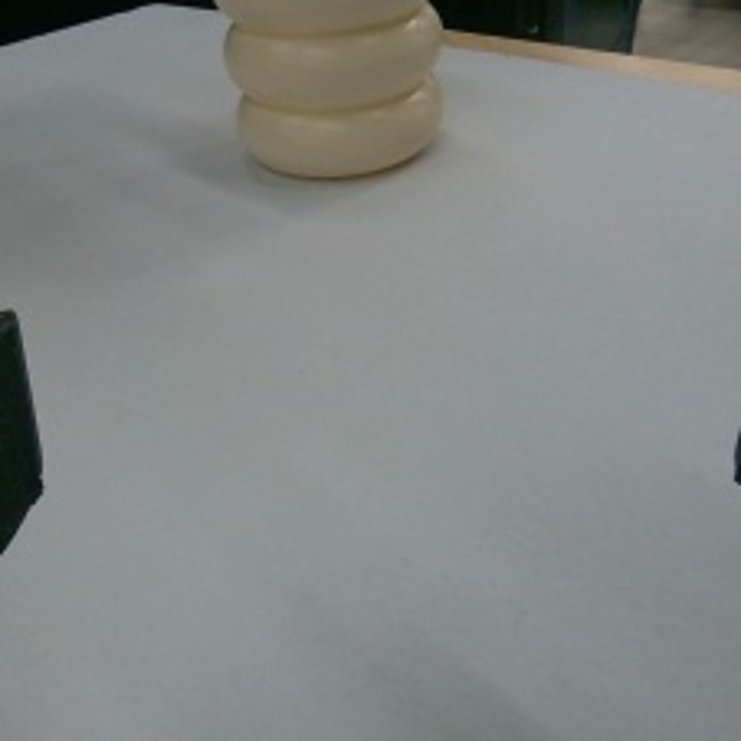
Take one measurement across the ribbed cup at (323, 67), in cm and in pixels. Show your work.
True size ~ 9.3 cm
Opposite edges: (227, 67), (434, 67)
Size in the image = 434 - 227 = 207 px
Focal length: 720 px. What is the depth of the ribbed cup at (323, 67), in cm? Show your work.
Depth = focal length * true size / size in the image = 720 * 9.3 / 207 = 32.3 cm
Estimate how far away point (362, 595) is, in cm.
16.1
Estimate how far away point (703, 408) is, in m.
0.20
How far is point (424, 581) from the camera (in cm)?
16.2
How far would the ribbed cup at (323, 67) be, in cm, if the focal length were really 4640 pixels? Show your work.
Depth = focal length * true size / size in the image = 4640 * 9.3 / 207 = 208.5 cm
